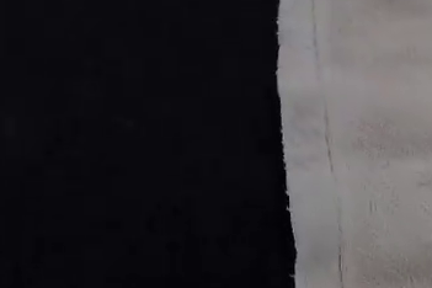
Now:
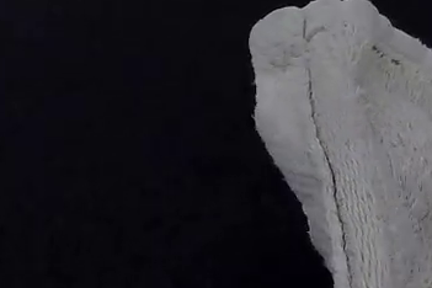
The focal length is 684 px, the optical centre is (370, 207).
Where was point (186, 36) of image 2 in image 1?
out of view
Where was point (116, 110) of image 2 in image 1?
out of view
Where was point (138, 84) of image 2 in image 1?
out of view
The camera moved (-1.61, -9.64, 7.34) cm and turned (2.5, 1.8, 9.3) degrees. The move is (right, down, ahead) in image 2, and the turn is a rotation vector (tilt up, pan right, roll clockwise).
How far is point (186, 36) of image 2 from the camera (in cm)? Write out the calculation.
Same point in image 1: out of view, so can't triangulate
Depth ≈ 22.5 cm
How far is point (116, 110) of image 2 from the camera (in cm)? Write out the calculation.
Same point in image 1: out of view, so can't triangulate
Depth ≈ 20.8 cm
